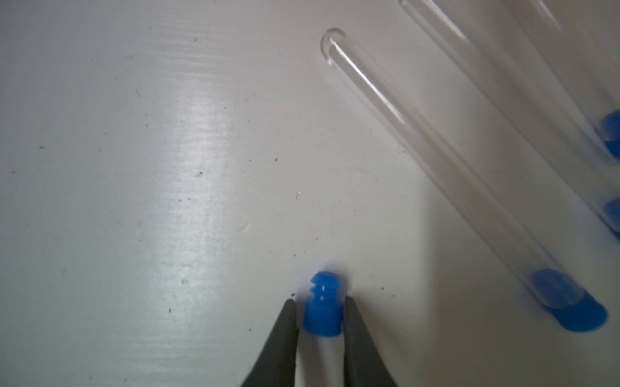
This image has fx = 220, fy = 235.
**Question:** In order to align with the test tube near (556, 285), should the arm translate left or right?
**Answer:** right

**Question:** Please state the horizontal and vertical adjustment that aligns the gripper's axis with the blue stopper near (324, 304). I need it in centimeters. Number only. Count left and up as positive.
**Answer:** (-0.3, 0.8)

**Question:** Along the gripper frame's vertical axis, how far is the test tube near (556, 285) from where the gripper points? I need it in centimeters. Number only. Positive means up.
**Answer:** 0.4

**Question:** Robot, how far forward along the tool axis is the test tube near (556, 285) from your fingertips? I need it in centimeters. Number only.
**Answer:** 1.1

